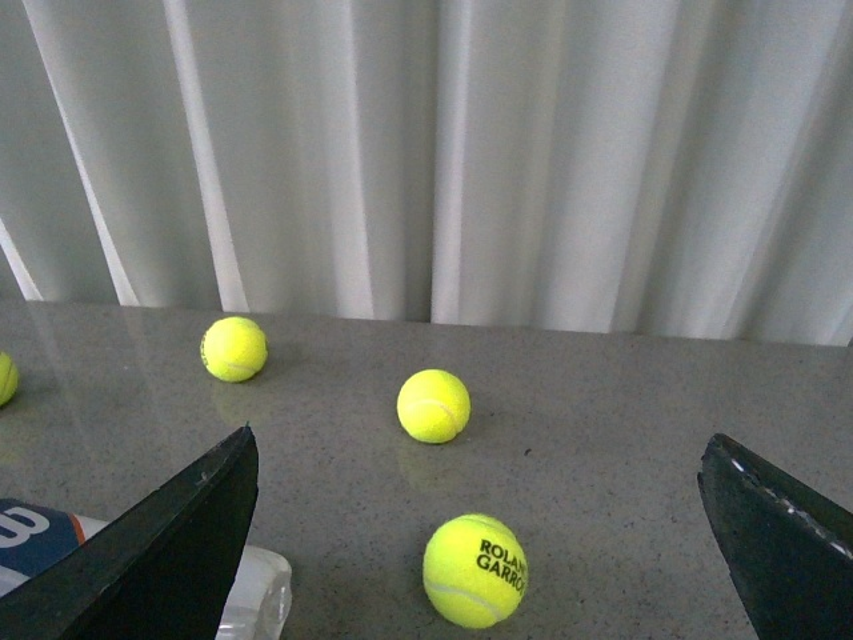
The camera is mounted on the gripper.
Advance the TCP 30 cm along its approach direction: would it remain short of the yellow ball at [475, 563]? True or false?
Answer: False.
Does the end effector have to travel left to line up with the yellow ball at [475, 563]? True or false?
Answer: False.
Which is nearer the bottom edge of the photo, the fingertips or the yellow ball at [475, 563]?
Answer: The yellow ball at [475, 563].
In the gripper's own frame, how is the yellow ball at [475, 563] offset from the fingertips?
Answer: Right 2.1 cm, down 21.8 cm, forward 13.2 cm.
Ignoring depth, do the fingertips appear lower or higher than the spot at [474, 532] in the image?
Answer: Higher.
